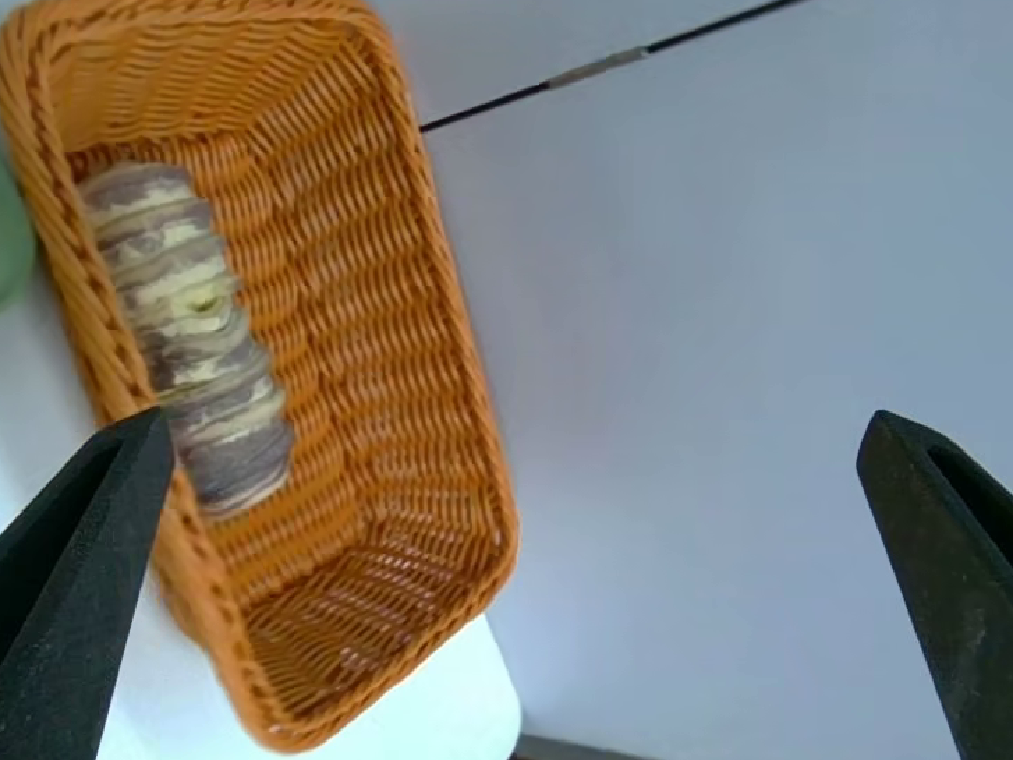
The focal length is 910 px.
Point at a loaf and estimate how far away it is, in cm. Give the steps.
Location: (190, 336)
Endpoints: (127, 162), (260, 503)
Apparent span = sqrt((260 - 127)^2 + (503 - 162)^2) = 366 px
Real span: about 15.0 cm
Distance = focal length * real span / apparent span = 910 * 15.0 / 366 = 37.3 cm
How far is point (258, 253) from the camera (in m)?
0.451
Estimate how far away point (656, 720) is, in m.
0.566
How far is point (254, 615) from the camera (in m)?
0.441
